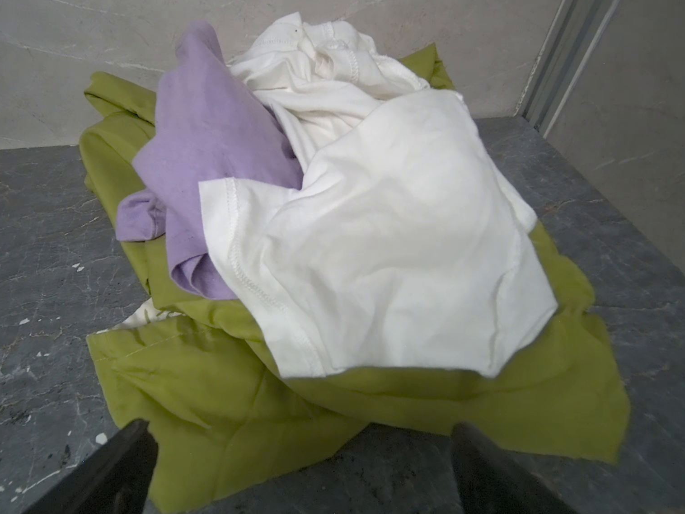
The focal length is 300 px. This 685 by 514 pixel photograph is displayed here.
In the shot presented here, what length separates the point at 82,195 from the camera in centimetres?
29.4

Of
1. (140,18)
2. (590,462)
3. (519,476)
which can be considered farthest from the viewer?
(140,18)

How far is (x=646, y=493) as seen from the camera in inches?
6.38

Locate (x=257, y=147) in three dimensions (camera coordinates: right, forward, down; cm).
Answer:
(-5.3, 18.1, -6.2)

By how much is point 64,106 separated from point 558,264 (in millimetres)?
561

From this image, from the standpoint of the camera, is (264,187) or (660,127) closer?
(264,187)

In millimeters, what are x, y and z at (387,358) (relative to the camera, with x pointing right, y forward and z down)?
(21, 153, 47)

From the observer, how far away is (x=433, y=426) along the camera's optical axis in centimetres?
14.6

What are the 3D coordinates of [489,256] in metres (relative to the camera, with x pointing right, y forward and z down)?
(0.074, 0.168, 0.000)

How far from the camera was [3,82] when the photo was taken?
13.28 inches

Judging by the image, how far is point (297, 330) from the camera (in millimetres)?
151

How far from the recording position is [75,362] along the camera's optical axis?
7.11 inches

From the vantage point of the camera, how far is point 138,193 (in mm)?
214

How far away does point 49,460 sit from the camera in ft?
0.48

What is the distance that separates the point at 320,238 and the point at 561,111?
1.394 feet

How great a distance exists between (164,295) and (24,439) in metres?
0.11

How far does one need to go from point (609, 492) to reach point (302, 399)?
151 mm

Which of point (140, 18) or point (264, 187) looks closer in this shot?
point (264, 187)

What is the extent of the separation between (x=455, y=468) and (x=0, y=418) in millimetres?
248

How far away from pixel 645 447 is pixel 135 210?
0.34 metres

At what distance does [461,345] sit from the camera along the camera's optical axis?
153 millimetres

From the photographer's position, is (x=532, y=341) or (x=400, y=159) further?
(x=400, y=159)

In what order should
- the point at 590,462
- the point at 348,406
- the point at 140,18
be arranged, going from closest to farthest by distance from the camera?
the point at 348,406 → the point at 590,462 → the point at 140,18
